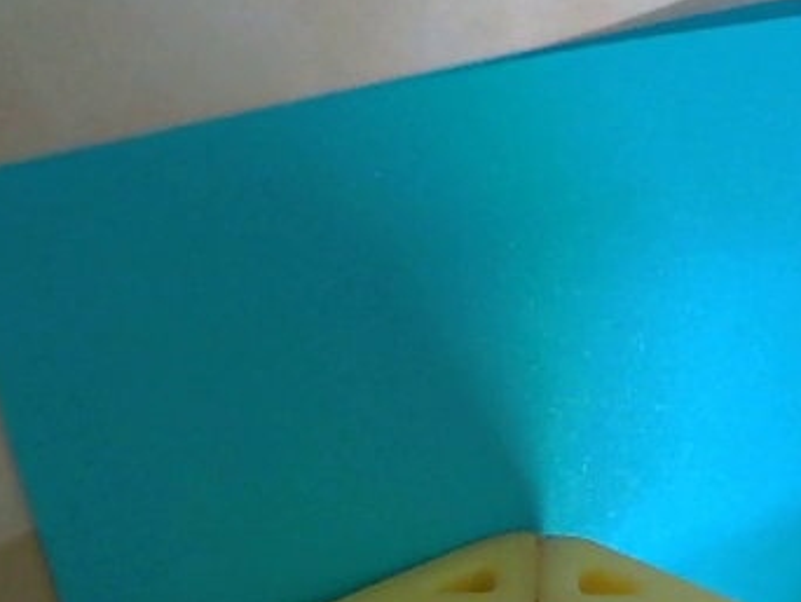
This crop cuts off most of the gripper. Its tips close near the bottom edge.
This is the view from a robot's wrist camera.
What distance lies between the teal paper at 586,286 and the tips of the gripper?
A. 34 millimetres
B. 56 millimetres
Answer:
A.
